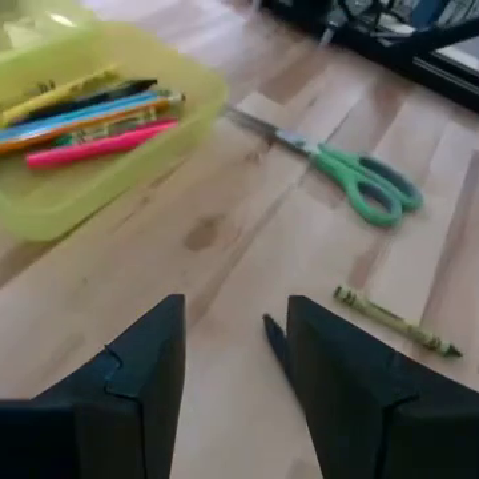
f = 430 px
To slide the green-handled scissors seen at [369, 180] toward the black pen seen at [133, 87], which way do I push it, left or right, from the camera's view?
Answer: left
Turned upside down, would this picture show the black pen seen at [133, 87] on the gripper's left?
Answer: no
